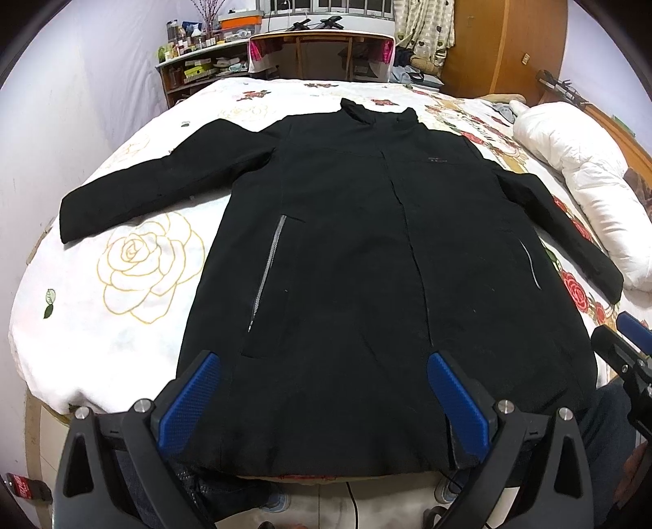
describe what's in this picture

A black jacket is laid out on a bed with a white floral sheet, with black and blue grippers in the foreground and a cluttered shelf, desk and wooden wardrobe behind.

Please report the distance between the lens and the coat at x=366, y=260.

About 246 mm

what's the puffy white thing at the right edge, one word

Pillow

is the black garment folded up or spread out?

It's spread out flat with both sleeves extended.

